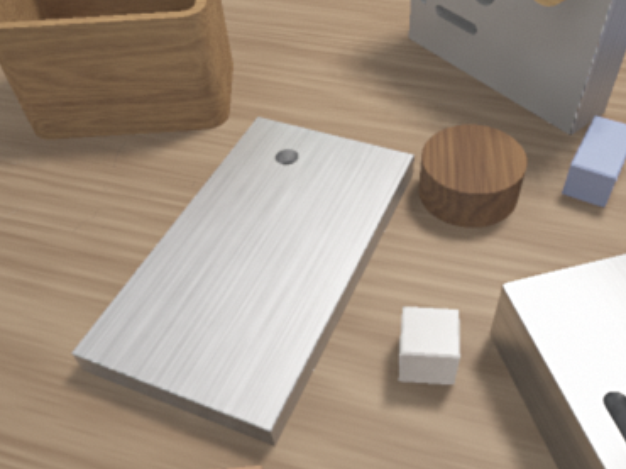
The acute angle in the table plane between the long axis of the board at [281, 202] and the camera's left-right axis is 65°.
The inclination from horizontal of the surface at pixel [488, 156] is 0°.
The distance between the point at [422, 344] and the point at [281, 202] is 11.8 centimeters.
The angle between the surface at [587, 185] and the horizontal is 90°.
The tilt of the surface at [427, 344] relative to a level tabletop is 1°.
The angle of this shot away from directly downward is 43°.
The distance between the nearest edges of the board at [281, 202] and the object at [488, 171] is 0.6 centimeters.
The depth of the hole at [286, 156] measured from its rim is 1.0 centimeters.
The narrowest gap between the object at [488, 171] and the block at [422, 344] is 7.2 centimeters.
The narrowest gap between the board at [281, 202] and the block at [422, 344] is 3.1 centimeters.
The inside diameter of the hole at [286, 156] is 1.4 centimeters.
